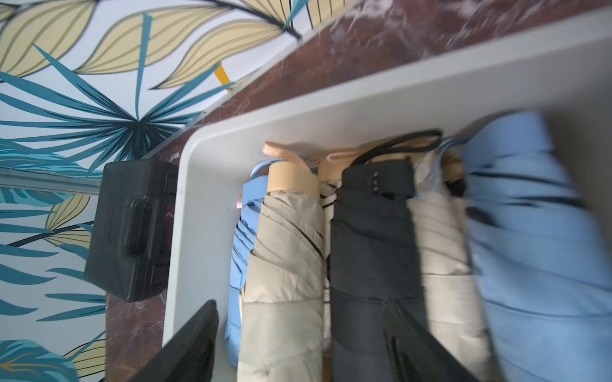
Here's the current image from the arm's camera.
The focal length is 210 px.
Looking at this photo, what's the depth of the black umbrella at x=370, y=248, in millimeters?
Roughly 141 millimeters.
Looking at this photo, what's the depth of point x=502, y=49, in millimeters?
Roughly 97 millimeters.
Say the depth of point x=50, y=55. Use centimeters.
Roughly 30.1 centimeters.
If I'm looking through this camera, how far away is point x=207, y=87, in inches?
Roughly 16.2 inches.
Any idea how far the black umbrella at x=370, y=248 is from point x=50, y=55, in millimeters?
Roughly 478 millimeters.
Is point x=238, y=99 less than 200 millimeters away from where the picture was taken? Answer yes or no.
No.
